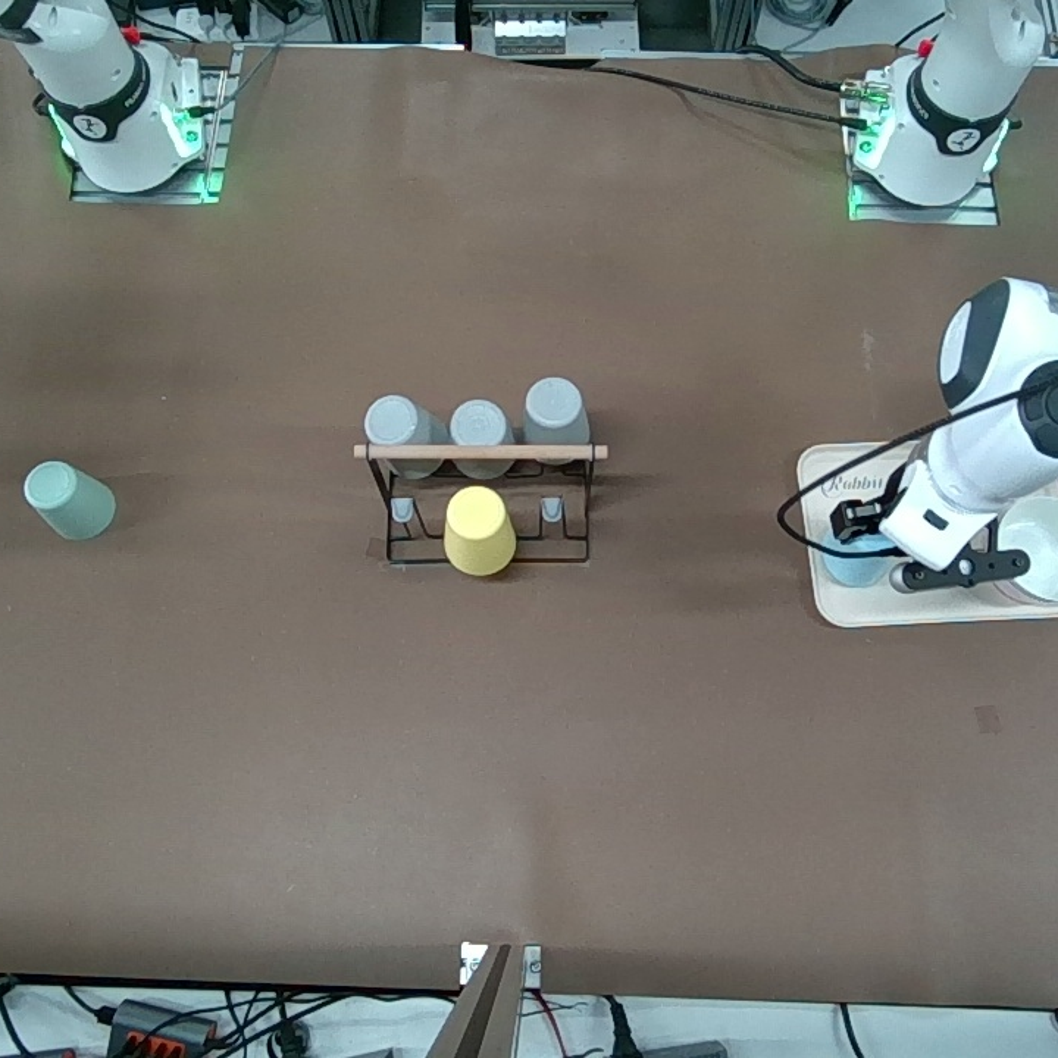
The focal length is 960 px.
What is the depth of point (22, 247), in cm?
124.6
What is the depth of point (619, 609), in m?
1.089
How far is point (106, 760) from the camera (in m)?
1.032
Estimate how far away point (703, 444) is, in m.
1.154
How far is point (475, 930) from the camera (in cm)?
97.6
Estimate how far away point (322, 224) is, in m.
1.256
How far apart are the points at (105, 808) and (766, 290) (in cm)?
99.0
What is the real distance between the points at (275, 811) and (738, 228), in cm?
91.3
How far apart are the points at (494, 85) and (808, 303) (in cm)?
52.5
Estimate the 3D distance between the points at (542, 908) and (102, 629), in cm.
57.5
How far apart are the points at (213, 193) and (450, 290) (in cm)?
35.2
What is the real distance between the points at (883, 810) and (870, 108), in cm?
90.2
